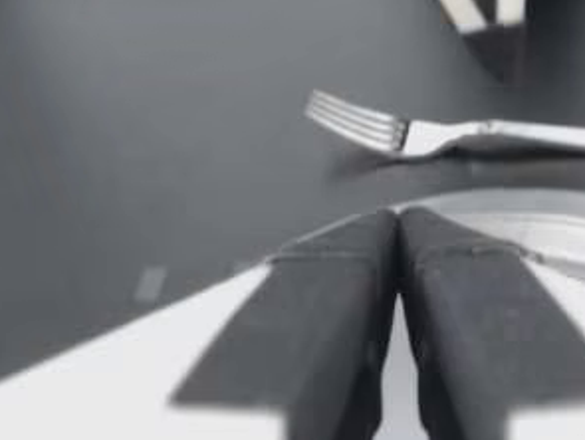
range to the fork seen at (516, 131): 550 millimeters
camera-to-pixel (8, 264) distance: 551 millimeters
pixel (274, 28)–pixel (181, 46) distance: 50 millimeters
